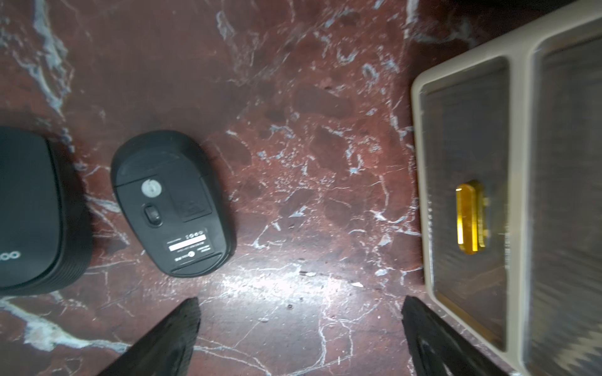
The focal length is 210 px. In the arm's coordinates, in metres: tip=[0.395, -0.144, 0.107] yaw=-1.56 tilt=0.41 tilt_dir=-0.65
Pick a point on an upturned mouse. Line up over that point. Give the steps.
Upturned mouse: pixel (172, 203)
Going straight down, the gripper lands at: (273, 234)
Offset right in the picture: about -0.067 m
Offset up in the picture: about 0.035 m
Picture right, in the arm's axes = (cos(yaw), sin(yaw)) = (cos(-1.56), sin(-1.56)) = (0.011, -1.000)
Picture up, in the arm's axes = (-sin(yaw), cos(yaw)) = (1.000, 0.011)
Move = offset right * picture right + offset up * picture up = -0.067 * (0.011, -1.000) + 0.035 * (1.000, 0.011) = (0.034, 0.067) m
New position = tip + move = (0.395, -0.144) + (0.034, 0.067) = (0.429, -0.077) m
Distance to move = sqrt(0.034^2 + 0.067^2) = 0.075 m
Lined up to begin with (within 0.02 m)? 0.075 >= 0.02, so no
